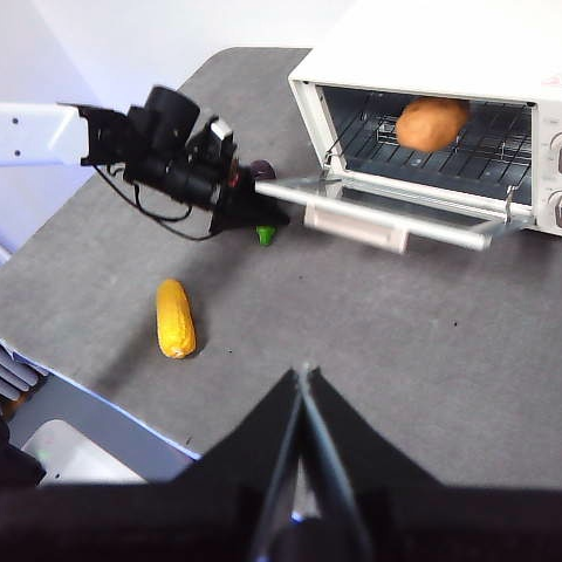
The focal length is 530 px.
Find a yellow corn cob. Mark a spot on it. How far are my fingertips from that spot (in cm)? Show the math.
Where the fingertips would meet: at (310, 406), depth ≈ 12.3 cm
Yellow corn cob: at (176, 336), depth ≈ 66.2 cm
Ahead = object depth - fingertip depth = 66.2 - 12.3 = 53.9 cm
Right of the fingertips ≈ -16.5 cm
Down from the fingertips ≈ 4.2 cm
Distance = sqrt(ahead^2 + right^2 + down^2) = sqrt(53.9^2 + (-16.5)^2 + 4.2^2) = 56.5 cm
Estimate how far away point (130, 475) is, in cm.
60.1
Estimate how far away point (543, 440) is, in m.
0.49
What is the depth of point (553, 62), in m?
0.50
